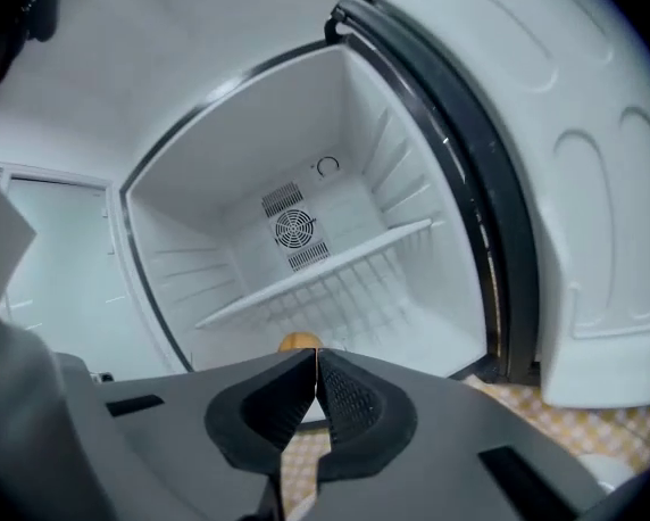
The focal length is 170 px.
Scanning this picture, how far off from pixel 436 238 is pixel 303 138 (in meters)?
0.275

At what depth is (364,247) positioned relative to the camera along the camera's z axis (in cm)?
19.0

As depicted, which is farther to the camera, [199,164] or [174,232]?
[174,232]

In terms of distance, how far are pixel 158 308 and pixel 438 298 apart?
0.417 meters

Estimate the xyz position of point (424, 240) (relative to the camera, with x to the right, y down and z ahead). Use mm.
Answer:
(139, -28, 222)

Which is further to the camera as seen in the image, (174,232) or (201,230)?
(201,230)

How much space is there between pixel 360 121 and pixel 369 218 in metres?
0.185

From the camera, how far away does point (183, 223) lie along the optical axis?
27.0 cm

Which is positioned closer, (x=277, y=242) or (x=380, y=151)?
(x=380, y=151)

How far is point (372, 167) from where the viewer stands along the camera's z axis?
27.0 cm

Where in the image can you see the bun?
[300, 342]

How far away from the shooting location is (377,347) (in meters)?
0.267

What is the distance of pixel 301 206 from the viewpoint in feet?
1.181

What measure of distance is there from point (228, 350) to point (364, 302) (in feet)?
0.952

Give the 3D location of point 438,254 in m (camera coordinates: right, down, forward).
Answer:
(0.146, -0.009, 0.201)

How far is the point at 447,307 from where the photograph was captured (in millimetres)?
222

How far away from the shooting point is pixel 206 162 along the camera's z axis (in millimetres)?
215

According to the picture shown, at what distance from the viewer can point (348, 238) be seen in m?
0.356
